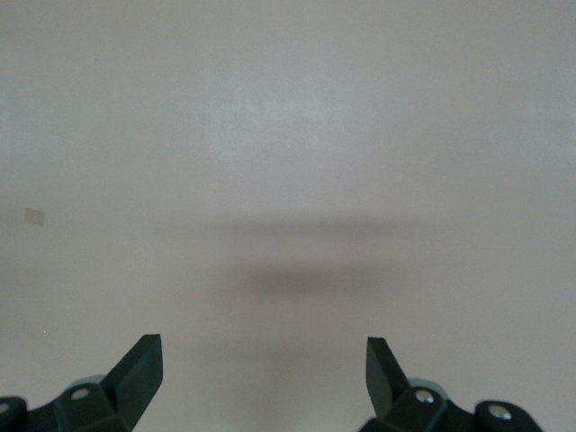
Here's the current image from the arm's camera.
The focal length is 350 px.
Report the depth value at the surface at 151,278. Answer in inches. 22.0 in
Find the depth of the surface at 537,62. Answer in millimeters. 508 mm
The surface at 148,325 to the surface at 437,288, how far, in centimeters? 47.7 cm
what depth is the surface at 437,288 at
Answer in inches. 22.1 in
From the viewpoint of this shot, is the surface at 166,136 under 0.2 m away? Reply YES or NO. NO
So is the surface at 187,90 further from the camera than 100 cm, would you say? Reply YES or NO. NO
